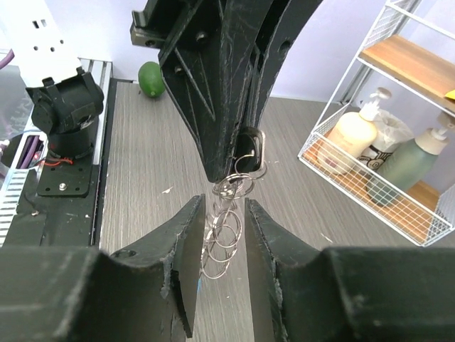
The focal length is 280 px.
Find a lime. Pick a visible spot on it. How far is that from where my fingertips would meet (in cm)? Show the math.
Where the fingertips would meet: at (223, 204), depth ≈ 14.9 cm
Lime: at (149, 75), depth ≈ 60.1 cm
Forward = object depth - fingertip depth = 60.1 - 14.9 = 45.2 cm
Right of the fingertips ≈ -16.8 cm
Down from the fingertips ≈ -22.4 cm
Straight-line distance = √(forward² + right² + down²) = √(45.2² + (-16.8)² + (-22.4)²) = 53.2 cm
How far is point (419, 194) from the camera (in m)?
0.620
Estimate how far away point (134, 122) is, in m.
0.566
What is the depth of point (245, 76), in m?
0.140
